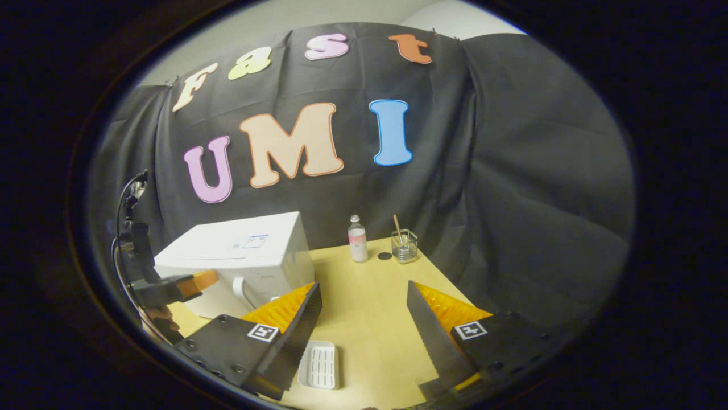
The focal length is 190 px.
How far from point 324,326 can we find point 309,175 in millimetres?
561

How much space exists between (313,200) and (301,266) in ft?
1.09

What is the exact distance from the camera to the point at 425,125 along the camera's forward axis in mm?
646

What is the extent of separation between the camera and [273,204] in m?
0.66

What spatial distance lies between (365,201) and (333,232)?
0.643 feet

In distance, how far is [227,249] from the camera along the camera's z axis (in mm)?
311

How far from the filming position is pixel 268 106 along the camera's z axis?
1.693 ft

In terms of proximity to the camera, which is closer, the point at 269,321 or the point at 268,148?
the point at 269,321

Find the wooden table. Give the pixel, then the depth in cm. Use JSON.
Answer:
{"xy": [369, 319], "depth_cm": 38.8}

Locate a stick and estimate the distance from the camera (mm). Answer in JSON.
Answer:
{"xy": [397, 226], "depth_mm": 669}

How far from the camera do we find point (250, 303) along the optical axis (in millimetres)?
243

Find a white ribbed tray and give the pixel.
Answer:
(319, 364)

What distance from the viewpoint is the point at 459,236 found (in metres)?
0.85

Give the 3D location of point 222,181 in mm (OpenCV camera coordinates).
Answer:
(-591, -139, 583)

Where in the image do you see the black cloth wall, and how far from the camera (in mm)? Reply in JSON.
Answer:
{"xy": [512, 188], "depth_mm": 562}

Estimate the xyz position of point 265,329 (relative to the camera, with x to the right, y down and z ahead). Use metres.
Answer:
(-0.049, 0.067, 0.061)

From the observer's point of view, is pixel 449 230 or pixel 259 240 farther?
pixel 449 230

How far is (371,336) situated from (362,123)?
748 millimetres

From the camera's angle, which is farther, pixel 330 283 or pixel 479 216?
pixel 479 216

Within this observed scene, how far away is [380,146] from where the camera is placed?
64.4 cm

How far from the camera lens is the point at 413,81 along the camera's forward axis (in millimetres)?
565

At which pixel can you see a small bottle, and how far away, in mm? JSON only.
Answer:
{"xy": [357, 239], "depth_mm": 619}
